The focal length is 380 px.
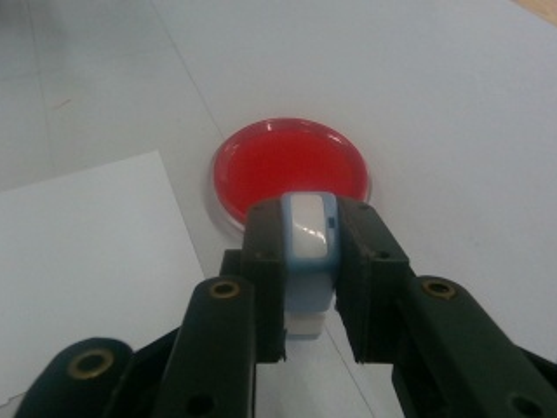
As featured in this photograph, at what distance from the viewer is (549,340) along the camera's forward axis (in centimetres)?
15.6

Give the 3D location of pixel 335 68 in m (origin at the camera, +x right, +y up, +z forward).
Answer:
(0.039, 0.098, 0.264)

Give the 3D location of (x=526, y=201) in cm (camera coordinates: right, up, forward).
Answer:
(13.1, 0.4, 20.0)

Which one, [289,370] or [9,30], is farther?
[9,30]

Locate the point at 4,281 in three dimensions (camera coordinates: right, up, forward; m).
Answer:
(-0.118, -0.031, 0.161)

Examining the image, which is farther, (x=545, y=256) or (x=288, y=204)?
(x=545, y=256)

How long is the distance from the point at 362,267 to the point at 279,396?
8.8cm

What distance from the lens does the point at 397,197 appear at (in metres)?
0.198

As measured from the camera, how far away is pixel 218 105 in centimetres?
23.5

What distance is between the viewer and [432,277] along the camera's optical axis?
7.4 centimetres

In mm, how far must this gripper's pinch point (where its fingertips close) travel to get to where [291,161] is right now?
86

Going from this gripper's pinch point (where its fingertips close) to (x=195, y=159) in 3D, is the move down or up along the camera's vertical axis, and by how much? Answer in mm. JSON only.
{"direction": "up", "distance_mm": 34}

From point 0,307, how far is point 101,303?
0.135ft

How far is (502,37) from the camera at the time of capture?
299 mm

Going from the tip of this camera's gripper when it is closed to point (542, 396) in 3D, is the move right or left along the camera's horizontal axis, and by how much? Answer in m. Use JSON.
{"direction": "right", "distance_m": 0.025}

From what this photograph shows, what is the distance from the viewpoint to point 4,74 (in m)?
0.246

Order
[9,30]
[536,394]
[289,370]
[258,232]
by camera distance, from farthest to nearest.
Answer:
1. [9,30]
2. [289,370]
3. [258,232]
4. [536,394]

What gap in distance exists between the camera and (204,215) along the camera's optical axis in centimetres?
18.6

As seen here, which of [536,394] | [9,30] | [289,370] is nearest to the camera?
[536,394]

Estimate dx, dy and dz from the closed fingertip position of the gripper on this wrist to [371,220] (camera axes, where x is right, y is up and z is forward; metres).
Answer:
(0.014, 0.004, -0.023)

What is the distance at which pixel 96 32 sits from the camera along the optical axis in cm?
28.0

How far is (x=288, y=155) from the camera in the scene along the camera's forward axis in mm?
194

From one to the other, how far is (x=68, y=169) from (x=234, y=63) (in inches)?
5.13

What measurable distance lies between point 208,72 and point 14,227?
0.150 metres

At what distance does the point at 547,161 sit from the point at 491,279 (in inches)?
3.78

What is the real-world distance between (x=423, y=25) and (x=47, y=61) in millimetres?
284

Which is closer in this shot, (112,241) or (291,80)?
(112,241)
